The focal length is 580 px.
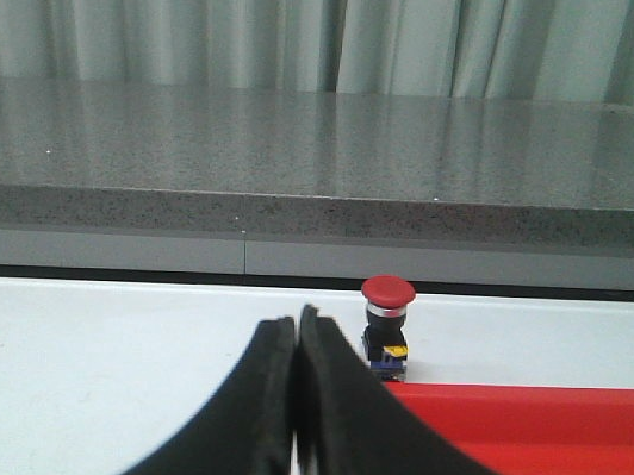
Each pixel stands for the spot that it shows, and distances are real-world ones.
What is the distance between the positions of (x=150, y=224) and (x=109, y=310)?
8.7 centimetres

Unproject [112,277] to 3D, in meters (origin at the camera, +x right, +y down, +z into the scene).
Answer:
(-0.205, 0.041, 0.581)

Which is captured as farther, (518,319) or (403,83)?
(403,83)

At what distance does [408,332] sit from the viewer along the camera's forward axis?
51.7cm

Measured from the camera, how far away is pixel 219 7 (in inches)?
40.70

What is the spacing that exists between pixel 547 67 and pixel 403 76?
277 mm

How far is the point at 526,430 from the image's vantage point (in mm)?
394

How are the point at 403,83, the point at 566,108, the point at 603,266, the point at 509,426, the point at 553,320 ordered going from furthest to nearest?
the point at 403,83
the point at 566,108
the point at 603,266
the point at 553,320
the point at 509,426

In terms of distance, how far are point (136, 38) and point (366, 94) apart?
1.448ft

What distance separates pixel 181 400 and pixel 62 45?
90.5 cm

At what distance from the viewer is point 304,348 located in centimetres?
10.9

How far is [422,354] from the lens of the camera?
488mm

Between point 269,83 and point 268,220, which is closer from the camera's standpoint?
point 268,220

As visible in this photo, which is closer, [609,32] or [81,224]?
[81,224]

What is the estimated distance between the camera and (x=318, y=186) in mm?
568

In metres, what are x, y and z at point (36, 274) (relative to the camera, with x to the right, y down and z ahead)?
(-0.283, 0.037, 0.584)

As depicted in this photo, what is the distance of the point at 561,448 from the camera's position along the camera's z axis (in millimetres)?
395

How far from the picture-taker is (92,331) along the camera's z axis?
1.605 feet

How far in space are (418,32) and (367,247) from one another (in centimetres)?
62.6

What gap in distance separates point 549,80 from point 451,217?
0.713 metres

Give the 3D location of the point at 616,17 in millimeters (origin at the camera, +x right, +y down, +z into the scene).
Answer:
(526, -388, 1044)

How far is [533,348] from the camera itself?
50.4 centimetres

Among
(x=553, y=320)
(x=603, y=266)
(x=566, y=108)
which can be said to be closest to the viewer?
(x=553, y=320)
